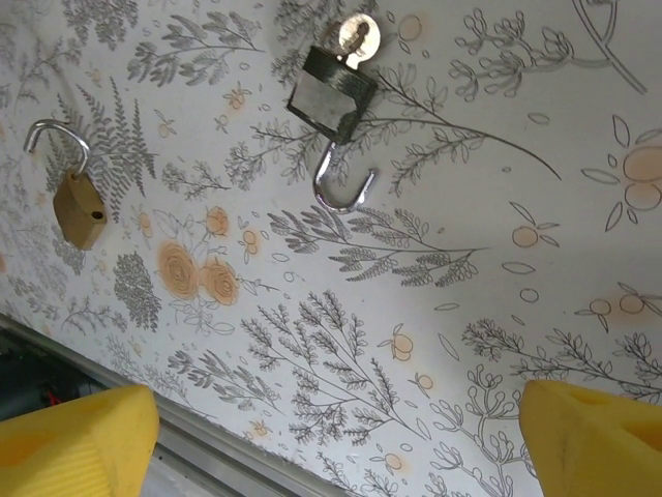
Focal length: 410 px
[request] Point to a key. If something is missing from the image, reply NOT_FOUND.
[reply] [360, 35]
